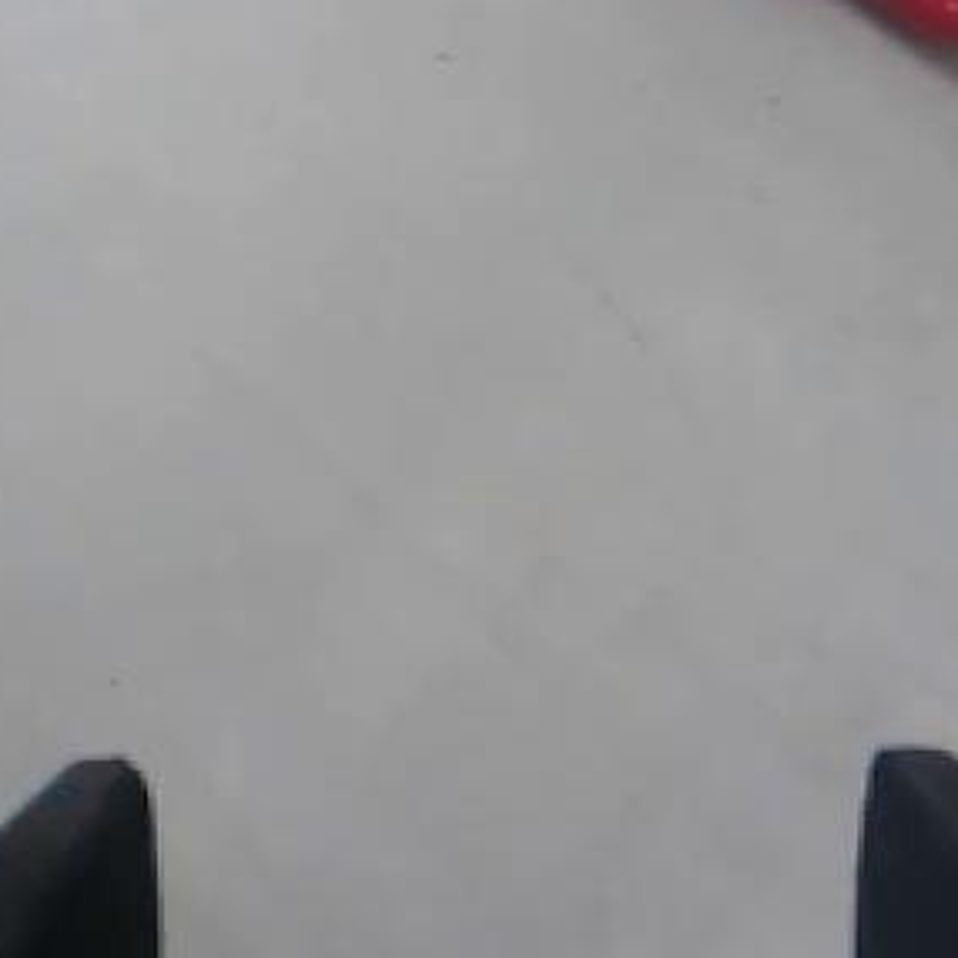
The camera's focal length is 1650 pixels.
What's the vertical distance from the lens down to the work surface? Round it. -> ~29 centimeters.
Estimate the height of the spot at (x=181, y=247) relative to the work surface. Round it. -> ~0 centimeters.
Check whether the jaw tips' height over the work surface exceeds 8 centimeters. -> Yes.
